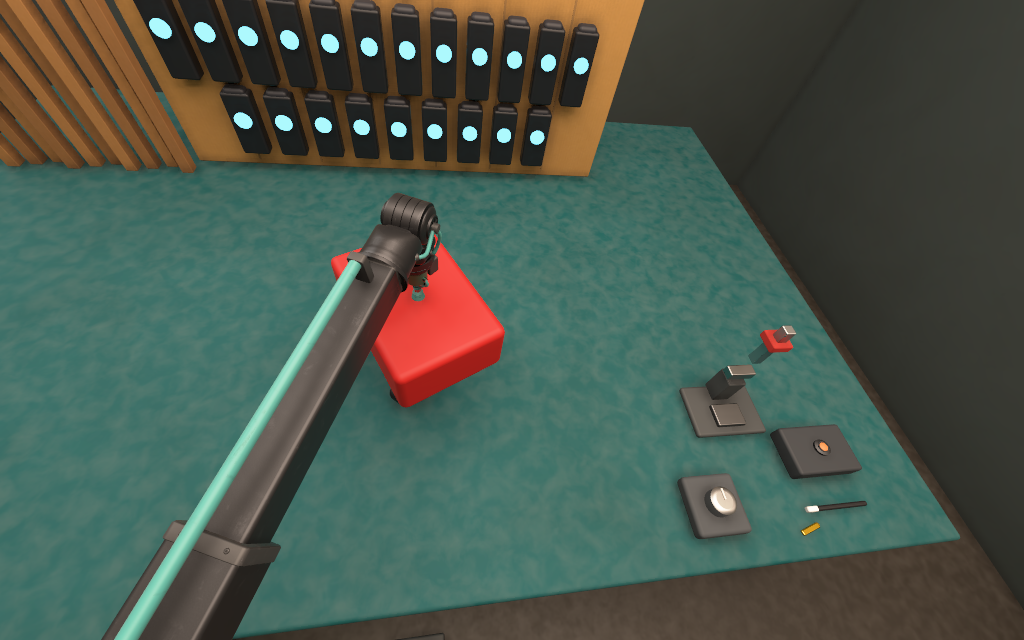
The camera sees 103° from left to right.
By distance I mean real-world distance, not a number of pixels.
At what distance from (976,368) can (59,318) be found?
10.672 ft

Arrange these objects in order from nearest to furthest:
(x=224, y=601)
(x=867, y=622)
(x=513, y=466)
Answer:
(x=224, y=601), (x=513, y=466), (x=867, y=622)

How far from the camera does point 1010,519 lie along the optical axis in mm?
1700

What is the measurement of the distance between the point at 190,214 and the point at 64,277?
344 millimetres

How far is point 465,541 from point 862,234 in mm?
2636

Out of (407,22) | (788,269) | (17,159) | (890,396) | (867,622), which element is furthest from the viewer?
(788,269)

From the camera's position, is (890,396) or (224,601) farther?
(890,396)

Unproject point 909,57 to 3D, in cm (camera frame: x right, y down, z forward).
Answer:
(195.2, -128.9, 203.1)

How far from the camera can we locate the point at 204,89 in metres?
1.26

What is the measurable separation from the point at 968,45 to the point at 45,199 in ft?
11.65

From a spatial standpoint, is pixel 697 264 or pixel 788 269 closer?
pixel 697 264

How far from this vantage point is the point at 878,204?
2187 millimetres

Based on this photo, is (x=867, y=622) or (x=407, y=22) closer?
(x=407, y=22)

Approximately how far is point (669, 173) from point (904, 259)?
1.36m

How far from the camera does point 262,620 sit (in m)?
0.75

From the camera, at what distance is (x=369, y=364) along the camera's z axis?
107.2 centimetres

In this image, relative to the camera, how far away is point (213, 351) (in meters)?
1.04

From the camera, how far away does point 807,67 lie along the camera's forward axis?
2.53m

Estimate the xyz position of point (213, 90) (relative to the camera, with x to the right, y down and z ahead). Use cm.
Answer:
(-91.3, -70.2, 126.5)

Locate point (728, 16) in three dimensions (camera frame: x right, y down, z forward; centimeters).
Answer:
(117.9, -165.3, 225.2)

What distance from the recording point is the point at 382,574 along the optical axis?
0.81 metres

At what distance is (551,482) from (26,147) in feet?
6.14

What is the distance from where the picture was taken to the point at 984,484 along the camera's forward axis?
1780 millimetres
